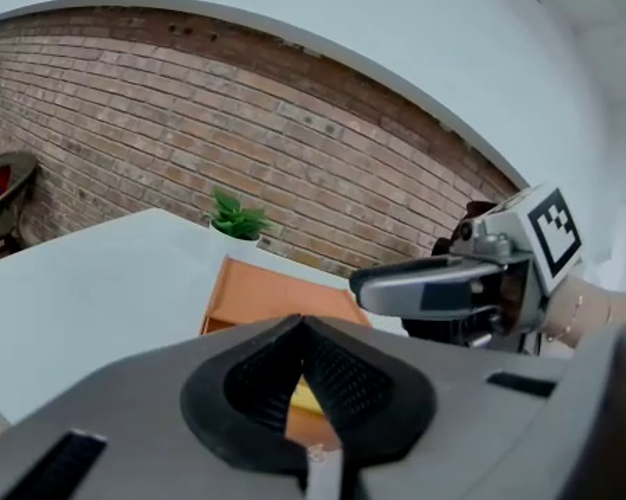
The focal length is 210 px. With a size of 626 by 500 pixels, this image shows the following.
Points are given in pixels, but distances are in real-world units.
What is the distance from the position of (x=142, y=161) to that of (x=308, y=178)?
64.5 centimetres

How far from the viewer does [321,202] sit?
756 mm

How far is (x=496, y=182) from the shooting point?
0.861m

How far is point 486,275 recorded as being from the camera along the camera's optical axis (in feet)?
0.417

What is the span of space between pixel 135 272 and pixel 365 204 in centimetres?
74.0

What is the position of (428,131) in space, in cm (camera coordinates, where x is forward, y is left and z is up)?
(71.6, -48.4, 46.9)

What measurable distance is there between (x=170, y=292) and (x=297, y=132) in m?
0.623

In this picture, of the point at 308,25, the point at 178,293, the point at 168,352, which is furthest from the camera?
the point at 308,25

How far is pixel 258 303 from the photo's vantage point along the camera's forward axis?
0.293 m

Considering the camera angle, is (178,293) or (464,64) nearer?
(178,293)

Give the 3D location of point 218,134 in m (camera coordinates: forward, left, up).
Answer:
(0.615, 0.331, 0.397)

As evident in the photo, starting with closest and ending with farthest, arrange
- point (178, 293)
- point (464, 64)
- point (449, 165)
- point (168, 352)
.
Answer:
point (168, 352) < point (178, 293) < point (464, 64) < point (449, 165)

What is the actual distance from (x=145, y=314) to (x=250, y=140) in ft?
2.021

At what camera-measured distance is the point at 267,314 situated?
282 millimetres

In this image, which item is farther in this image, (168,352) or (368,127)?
(368,127)

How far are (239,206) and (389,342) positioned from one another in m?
0.419

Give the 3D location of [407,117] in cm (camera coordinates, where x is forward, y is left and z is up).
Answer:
(68.5, -38.2, 50.7)

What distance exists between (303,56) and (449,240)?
0.844 m

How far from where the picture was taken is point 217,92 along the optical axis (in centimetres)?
56.1

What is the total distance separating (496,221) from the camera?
15.3 cm

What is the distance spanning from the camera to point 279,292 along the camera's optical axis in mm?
339

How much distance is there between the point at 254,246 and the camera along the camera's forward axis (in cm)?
42.5

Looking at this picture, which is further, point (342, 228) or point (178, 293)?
point (342, 228)
